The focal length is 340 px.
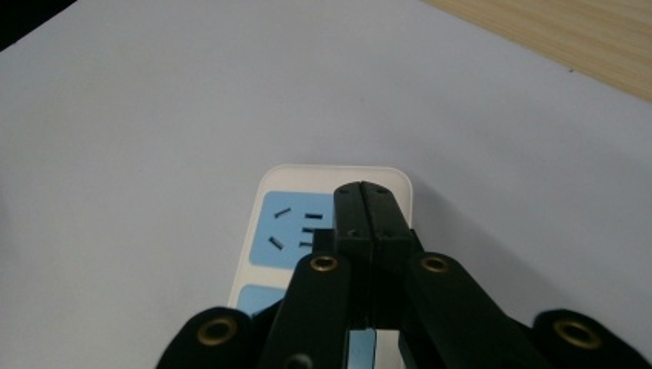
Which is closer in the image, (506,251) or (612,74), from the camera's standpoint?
(506,251)

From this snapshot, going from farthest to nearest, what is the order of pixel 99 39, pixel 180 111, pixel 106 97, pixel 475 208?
pixel 99 39 > pixel 106 97 > pixel 180 111 > pixel 475 208

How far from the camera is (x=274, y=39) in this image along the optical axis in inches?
9.70

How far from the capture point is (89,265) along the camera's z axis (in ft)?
0.643

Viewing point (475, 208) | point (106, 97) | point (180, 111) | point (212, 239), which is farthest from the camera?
point (106, 97)

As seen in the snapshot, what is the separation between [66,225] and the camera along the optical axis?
214 millimetres

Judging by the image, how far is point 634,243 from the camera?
136 millimetres

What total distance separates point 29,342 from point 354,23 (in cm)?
27.4

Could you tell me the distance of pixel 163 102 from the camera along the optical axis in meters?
0.245

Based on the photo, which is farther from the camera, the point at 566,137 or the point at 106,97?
the point at 106,97

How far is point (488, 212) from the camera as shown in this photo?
0.513ft

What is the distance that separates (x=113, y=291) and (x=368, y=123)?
171mm

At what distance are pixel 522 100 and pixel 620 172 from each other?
56mm

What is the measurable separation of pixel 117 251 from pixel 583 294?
0.234 m

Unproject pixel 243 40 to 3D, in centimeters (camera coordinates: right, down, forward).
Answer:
(-6.3, -11.0, 25.5)

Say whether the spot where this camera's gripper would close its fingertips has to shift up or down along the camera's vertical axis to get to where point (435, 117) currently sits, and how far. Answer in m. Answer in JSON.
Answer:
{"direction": "up", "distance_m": 0.044}

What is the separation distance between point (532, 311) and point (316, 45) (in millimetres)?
200

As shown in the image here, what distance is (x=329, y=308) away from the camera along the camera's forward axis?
5.7 centimetres

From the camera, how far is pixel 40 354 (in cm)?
17.8

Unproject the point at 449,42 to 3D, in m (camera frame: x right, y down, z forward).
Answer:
(0.077, -0.088, 0.206)

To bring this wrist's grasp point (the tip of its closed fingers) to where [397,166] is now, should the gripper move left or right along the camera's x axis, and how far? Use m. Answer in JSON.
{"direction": "right", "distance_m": 0.029}

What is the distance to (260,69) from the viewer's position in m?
0.235

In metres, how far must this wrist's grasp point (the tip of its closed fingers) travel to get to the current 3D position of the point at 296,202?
0.043

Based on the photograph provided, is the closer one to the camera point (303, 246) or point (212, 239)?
point (303, 246)

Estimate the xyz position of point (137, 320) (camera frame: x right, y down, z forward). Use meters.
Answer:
(-0.098, 0.071, 0.173)

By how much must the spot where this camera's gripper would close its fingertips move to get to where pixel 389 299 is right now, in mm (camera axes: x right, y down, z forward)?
(5, 18, -40)

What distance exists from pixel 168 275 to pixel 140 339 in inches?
1.27
